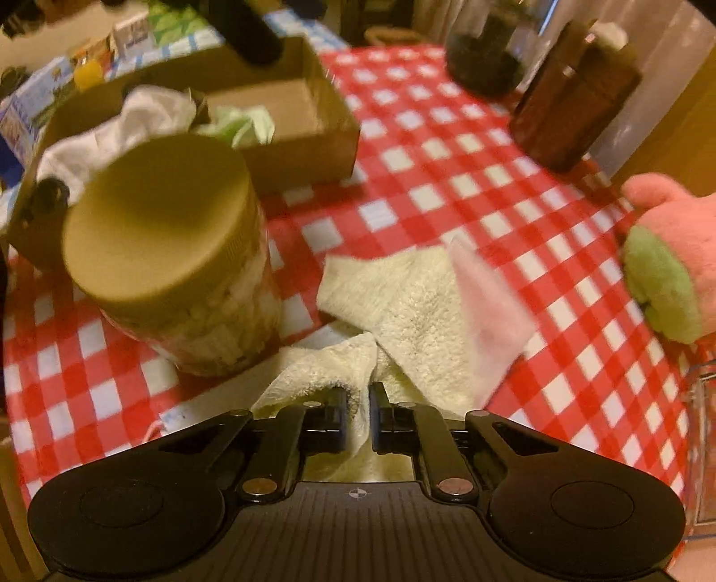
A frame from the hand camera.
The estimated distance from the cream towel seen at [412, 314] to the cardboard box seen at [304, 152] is 16.5 centimeters.
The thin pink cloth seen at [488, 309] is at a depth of 19.7 centimeters.
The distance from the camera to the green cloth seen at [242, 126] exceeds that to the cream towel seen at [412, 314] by 6.9 centimeters.
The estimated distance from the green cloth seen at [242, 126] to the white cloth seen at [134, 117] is 10.8 centimeters.
